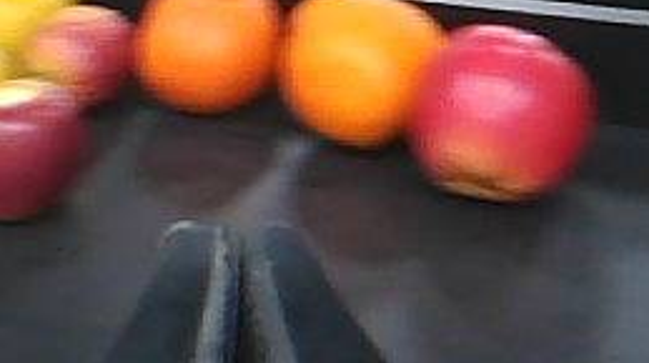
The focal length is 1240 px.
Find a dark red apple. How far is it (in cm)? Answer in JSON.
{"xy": [502, 121], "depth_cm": 63.1}
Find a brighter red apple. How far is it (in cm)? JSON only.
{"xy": [18, 136], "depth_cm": 67.9}
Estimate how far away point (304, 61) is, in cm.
70.4
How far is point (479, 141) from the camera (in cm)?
63.6
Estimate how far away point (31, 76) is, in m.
0.822
